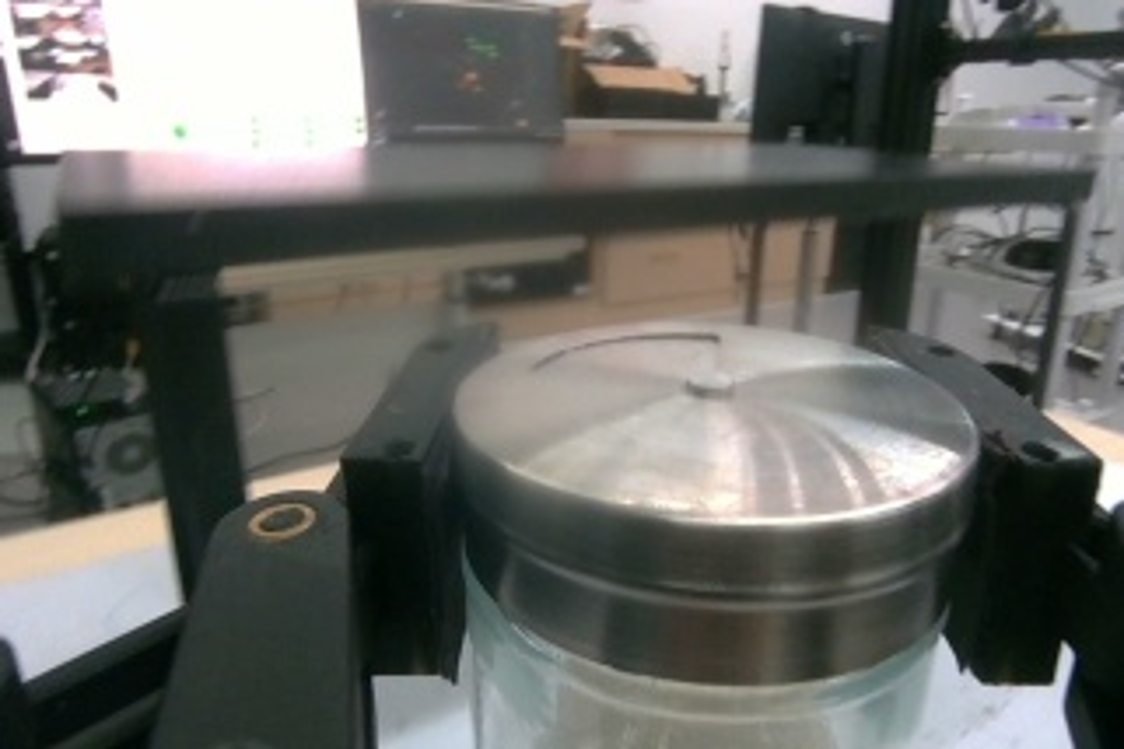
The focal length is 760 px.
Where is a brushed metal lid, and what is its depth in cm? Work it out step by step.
Pixel: (719, 474)
Edge pixels: (470, 504), (968, 504)
Apparent span = 968 - 470 = 498 px
Real span ≈ 4.7 cm
Distance = focal length × real span / apparent span = 760 × 4.7 / 498 = 7.2 cm
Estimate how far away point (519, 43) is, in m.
1.712
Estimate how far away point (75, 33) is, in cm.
122.9
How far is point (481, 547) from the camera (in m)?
0.075
